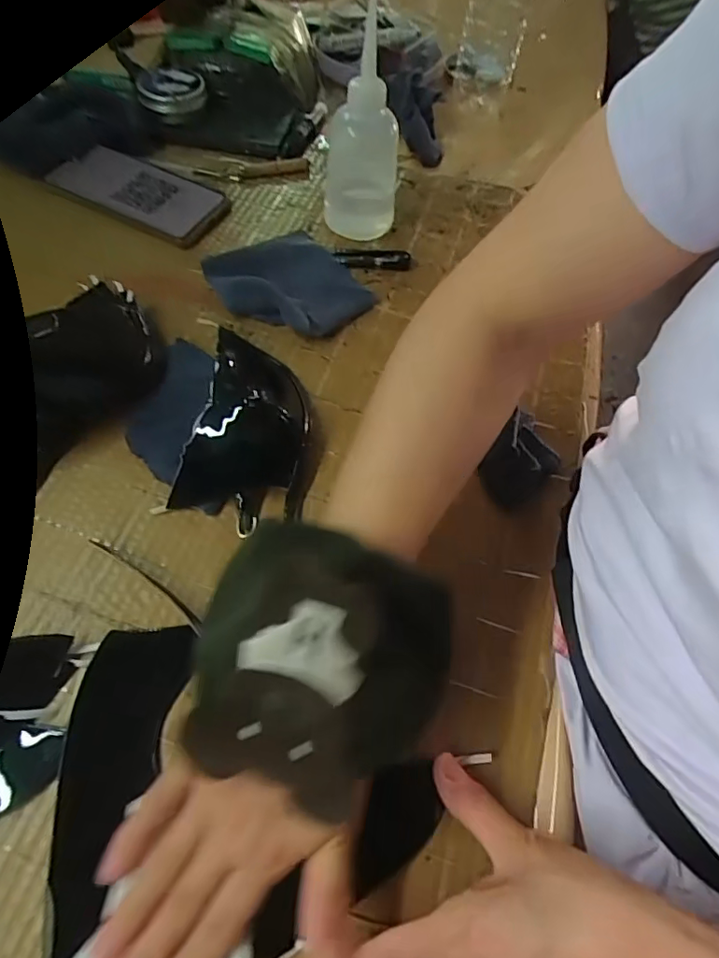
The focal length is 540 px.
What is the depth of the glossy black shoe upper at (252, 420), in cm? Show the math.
Endpoints: (231, 329), (176, 511)
Actual span ≈ 13.3 cm
Apparent span = √((231 − 176)² + (511 − 329)²) = 190 px
Distance = focal length × actual span / apparent span = 540 × 13.3 / 190 = 37.8 cm
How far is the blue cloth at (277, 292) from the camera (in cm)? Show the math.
Endpoints: (211, 288), (368, 288)
Actual span ≈ 13.3 cm
Apparent span = 368 − 211 = 157 px
Distance = focal length × actual span / apparent span = 540 × 13.3 / 157 = 45.7 cm
